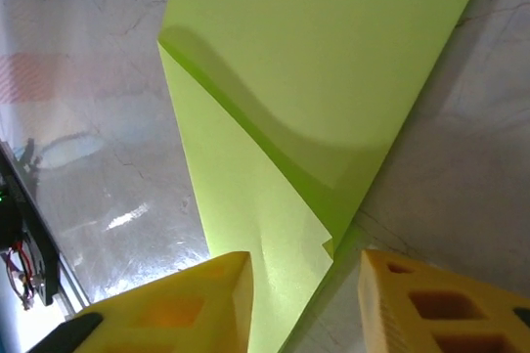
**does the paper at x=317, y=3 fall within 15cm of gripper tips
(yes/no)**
Yes.

